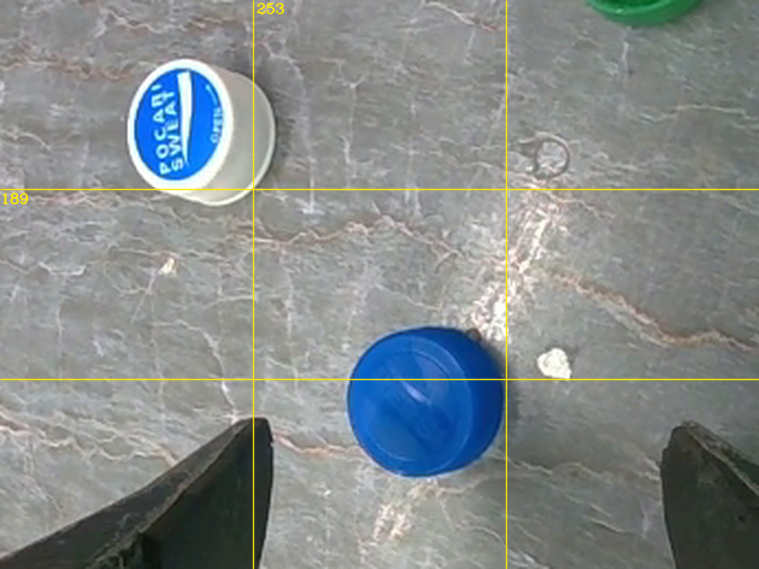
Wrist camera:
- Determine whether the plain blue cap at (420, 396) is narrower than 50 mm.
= Yes.
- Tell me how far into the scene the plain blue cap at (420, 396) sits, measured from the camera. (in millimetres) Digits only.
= 168
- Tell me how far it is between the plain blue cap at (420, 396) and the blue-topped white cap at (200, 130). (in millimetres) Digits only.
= 75
